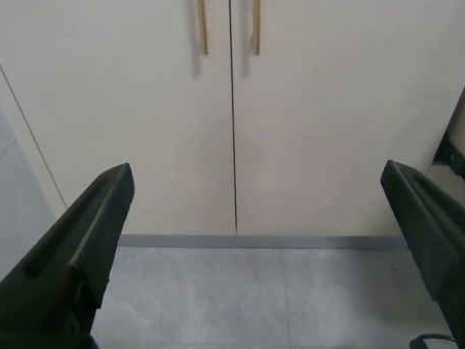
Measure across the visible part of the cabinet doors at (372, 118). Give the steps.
True size ≈ 40.5 cm
Edge pixels: (234, 118), (450, 118)
Apparent size = 450 - 234 = 216 px
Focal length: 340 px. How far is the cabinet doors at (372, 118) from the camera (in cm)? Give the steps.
Depth = focal length * true size / apparent size = 340 * 40.5 / 216 = 63.8 cm
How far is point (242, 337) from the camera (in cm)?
79.3
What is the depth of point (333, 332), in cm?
80.2
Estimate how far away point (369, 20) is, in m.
0.525
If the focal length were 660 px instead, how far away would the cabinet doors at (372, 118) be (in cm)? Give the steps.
Depth = focal length * true size / apparent size = 660 * 40.5 / 216 = 123.8 cm
